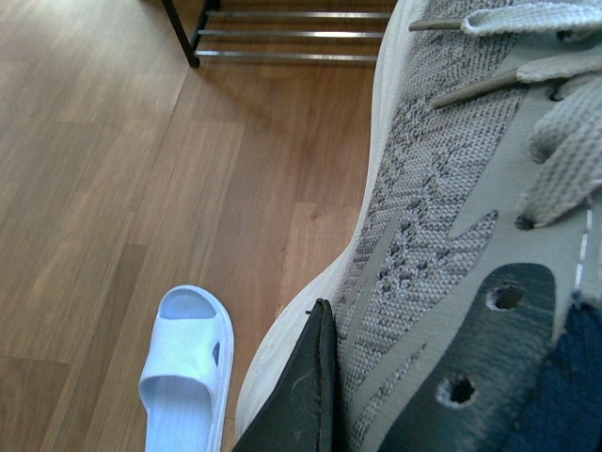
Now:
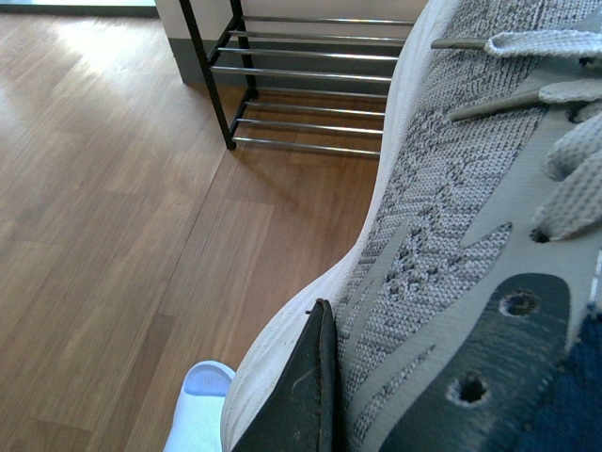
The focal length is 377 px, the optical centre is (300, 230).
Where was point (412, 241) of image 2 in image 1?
moved
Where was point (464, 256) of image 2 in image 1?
moved
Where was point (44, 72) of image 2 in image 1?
out of view
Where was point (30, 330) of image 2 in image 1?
out of view
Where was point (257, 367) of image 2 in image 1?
moved
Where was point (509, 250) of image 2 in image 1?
moved
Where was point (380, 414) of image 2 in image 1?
on the gripper
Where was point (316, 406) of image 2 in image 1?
on the gripper
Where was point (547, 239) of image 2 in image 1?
on the gripper
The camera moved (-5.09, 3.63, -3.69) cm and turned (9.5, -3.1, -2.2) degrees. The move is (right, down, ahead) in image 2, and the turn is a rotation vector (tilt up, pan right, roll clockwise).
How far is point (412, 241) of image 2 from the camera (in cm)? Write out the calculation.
In image 1: it moved, so can't triangulate
Depth ≈ 7.9 cm
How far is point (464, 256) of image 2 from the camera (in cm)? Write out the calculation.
In image 1: it moved, so can't triangulate
Depth ≈ 6.9 cm
